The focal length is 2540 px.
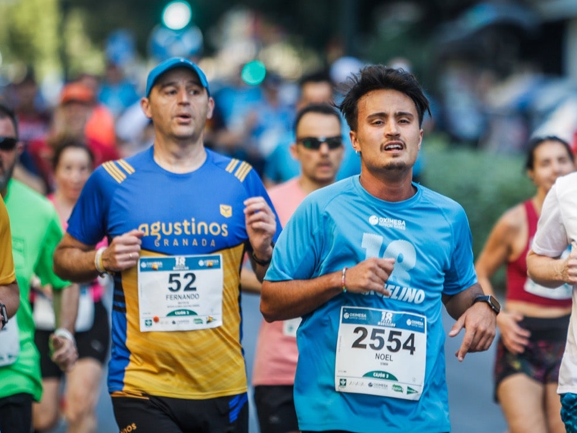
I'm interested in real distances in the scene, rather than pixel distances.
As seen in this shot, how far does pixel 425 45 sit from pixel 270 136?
2801 centimetres

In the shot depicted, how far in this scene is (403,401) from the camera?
8.54 meters

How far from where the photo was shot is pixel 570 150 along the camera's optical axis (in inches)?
523

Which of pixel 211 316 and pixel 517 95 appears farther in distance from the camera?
pixel 517 95

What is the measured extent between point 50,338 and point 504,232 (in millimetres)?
2743

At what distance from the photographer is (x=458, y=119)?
56653 millimetres

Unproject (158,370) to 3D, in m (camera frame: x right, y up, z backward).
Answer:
(-0.50, -0.59, -9.80)

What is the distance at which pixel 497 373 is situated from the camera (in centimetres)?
1287

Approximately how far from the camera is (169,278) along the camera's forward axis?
32.4 feet

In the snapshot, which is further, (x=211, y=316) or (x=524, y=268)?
(x=524, y=268)

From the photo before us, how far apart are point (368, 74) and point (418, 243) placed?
2.03 ft

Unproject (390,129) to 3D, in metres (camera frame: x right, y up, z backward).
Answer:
(0.34, 0.30, -8.59)

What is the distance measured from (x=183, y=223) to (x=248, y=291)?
1.49m

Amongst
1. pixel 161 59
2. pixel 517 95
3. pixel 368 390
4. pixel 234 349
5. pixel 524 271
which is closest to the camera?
pixel 368 390

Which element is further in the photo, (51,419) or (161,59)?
(161,59)

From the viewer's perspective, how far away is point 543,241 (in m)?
10.1

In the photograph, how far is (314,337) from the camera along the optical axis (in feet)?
28.7

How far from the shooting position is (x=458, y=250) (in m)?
9.00

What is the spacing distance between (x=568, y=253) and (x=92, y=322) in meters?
4.56

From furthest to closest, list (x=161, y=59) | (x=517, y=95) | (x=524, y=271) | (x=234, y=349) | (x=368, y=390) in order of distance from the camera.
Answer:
1. (x=517, y=95)
2. (x=161, y=59)
3. (x=524, y=271)
4. (x=234, y=349)
5. (x=368, y=390)

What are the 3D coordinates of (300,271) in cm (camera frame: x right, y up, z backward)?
(4, -19, -876)

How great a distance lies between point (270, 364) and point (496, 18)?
162ft

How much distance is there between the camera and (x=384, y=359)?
27.9 feet
